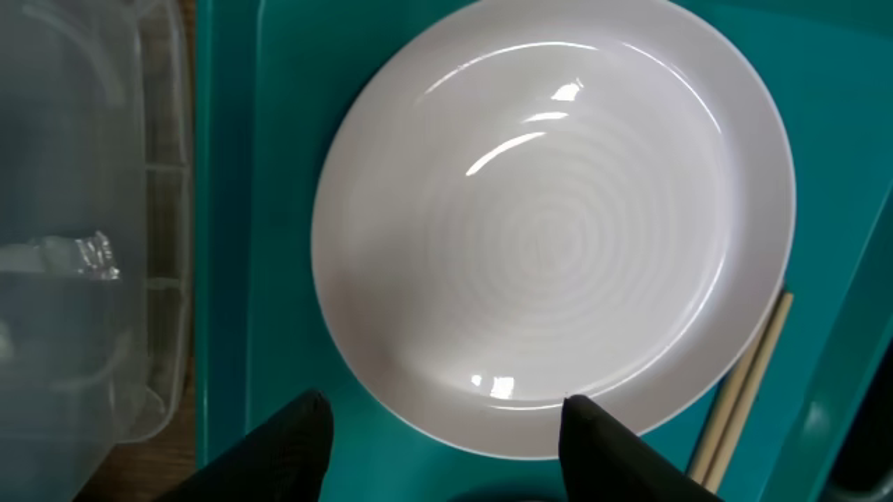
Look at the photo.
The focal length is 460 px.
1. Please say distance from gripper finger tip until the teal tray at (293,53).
13.7 cm
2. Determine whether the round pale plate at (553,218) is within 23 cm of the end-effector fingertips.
Yep
